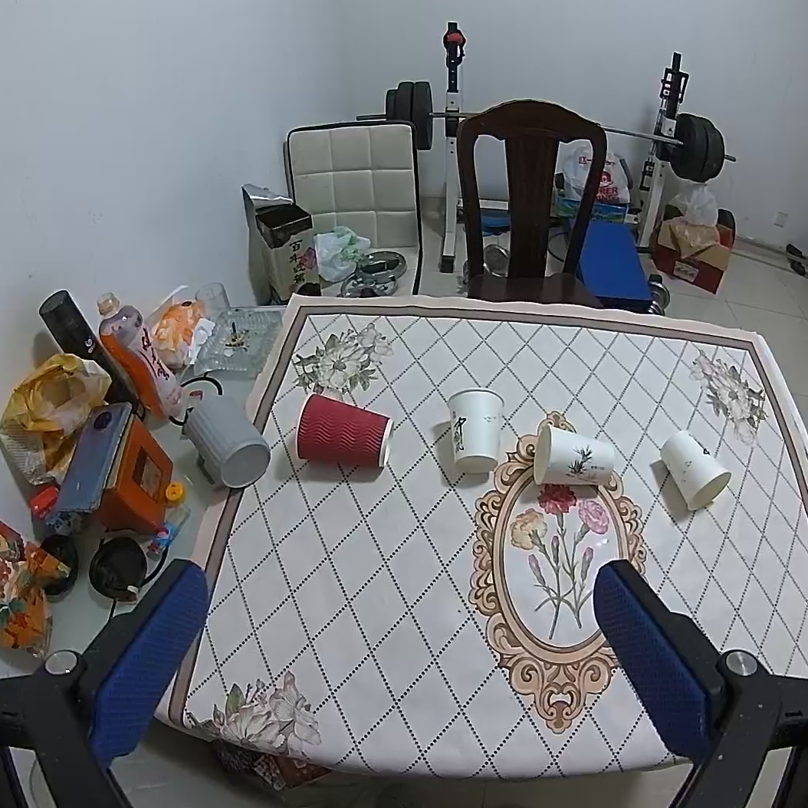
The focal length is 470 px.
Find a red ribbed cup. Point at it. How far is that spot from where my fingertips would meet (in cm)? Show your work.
Where the fingertips would meet: at (395, 544), depth ≈ 13.1 cm
Red ribbed cup: at (336, 432), depth ≈ 56.5 cm
Forward = object depth − fingertip depth = 56.5 − 13.1 = 43.4 cm
Right of the fingertips ≈ -7.2 cm
Down from the fingertips ≈ -2.2 cm
Distance = √(forward² + right² + down²) = √(43.4² + (-7.2)² + (-2.2)²) = 44.0 cm
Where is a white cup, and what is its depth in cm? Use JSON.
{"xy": [698, 474], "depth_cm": 49.5}
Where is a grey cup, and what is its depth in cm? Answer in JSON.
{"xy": [234, 456], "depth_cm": 55.6}
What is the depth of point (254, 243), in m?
1.191
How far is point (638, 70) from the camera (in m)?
1.532
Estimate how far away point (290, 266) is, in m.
1.191
